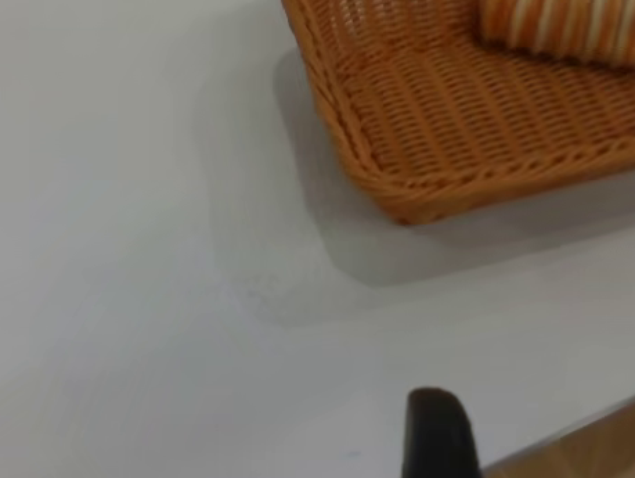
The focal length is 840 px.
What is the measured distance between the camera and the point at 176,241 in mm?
536

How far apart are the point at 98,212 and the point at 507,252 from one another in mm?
261

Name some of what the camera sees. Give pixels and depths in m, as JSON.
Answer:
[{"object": "basket", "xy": [432, 176], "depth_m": 0.442}, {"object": "bread", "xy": [598, 7], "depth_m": 0.545}]

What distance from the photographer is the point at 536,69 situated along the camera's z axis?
58.2 cm

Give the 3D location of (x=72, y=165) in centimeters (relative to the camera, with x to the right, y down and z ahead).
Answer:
(-16.3, -4.9, 56.5)

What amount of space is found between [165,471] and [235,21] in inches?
13.12

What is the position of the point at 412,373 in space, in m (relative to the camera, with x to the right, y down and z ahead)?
(0.056, 0.078, 0.492)

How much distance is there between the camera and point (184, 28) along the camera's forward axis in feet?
2.053

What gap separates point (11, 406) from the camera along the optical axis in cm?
48.3

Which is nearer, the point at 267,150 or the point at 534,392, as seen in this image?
the point at 534,392

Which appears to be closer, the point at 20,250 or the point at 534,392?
the point at 534,392

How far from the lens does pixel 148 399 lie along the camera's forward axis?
485mm

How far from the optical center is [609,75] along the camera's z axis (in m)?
0.578

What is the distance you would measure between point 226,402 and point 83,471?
3.38 inches

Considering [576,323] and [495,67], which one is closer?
[576,323]

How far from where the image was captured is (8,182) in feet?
1.835

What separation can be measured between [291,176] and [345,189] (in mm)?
37

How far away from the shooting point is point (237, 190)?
0.555m
